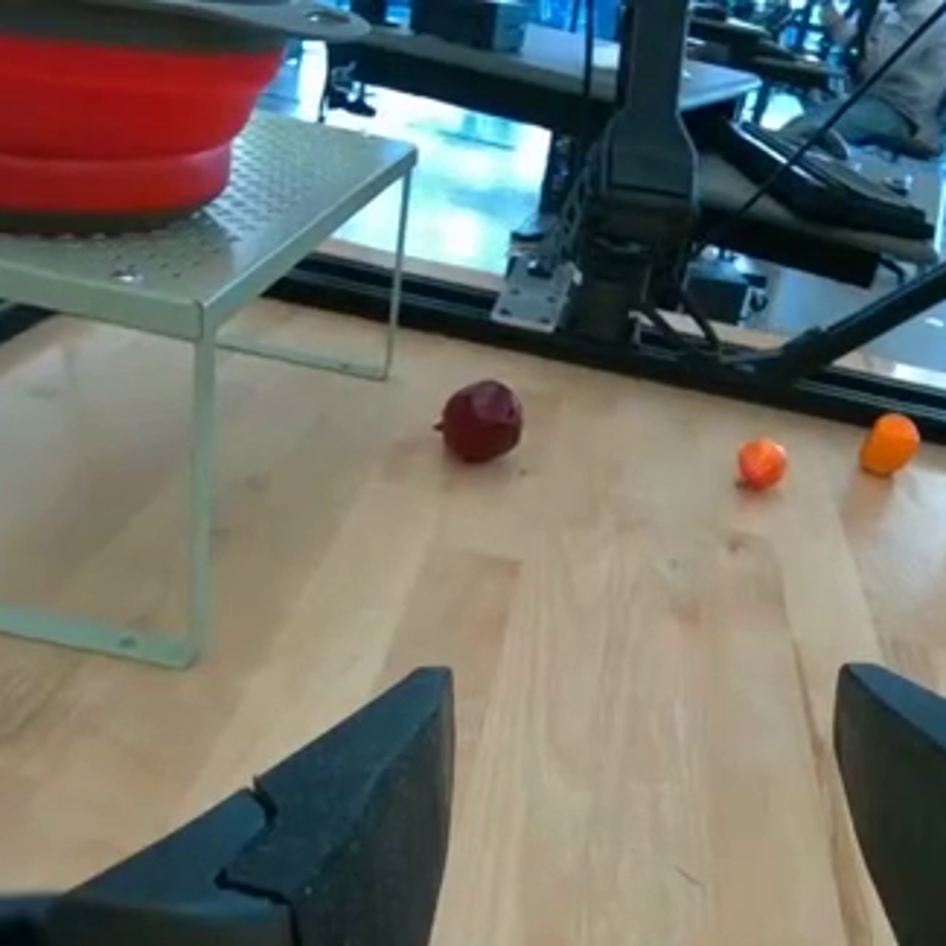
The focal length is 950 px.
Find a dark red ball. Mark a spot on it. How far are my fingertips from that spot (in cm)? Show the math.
Where the fingertips would meet: at (642, 698), depth ≈ 11.0 cm
Dark red ball: at (484, 423), depth ≈ 53.7 cm
Forward = object depth - fingertip depth = 53.7 - 11.0 = 42.7 cm
Right of the fingertips ≈ -5.0 cm
Down from the fingertips ≈ -8.2 cm
Straight-line distance = √(forward² + right² + down²) = √(42.7² + (-5.0)² + (-8.2)²) = 43.8 cm
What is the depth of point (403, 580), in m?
0.45
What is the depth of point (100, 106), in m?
0.29
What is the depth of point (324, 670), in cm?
38.4
